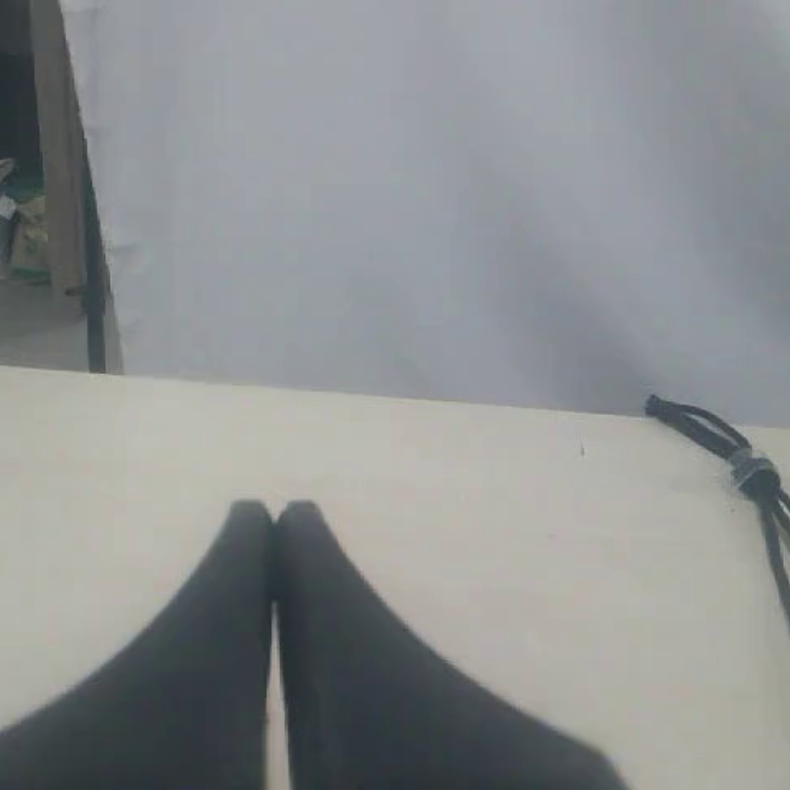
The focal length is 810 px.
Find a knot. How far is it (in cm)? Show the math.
Location: (754, 476)
Opposite edges: (740, 490), (769, 461)
Size in the image = √((769 - 740)² + (490 - 461)²) = 41 px
Real size ≈ 3.3 cm
Depth = focal length × real size / size in the image = 810 × 3.3 / 41 = 65.2 cm
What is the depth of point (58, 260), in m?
2.759
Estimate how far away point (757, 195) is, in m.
0.905
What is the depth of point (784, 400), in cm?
96.1
